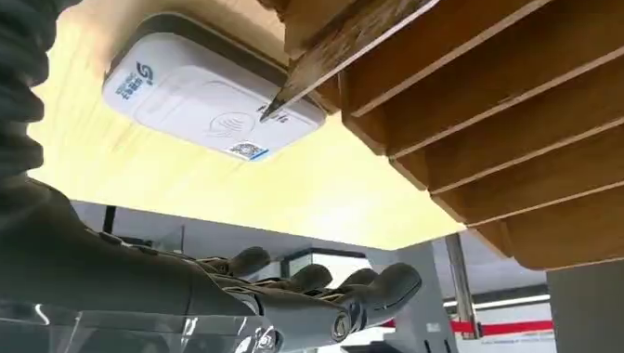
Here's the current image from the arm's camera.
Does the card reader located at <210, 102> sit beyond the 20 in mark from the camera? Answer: no
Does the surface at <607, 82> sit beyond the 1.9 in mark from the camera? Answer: yes
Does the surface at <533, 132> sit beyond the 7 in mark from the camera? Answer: no
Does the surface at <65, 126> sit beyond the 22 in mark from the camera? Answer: no
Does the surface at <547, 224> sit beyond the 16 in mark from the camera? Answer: no
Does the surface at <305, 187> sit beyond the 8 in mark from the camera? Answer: yes
